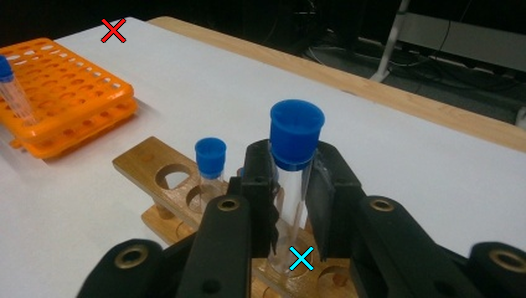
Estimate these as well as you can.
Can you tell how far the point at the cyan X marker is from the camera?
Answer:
About 0.135 m.
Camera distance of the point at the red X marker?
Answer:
About 0.584 m.
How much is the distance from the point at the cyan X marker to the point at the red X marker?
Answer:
About 0.647 m.
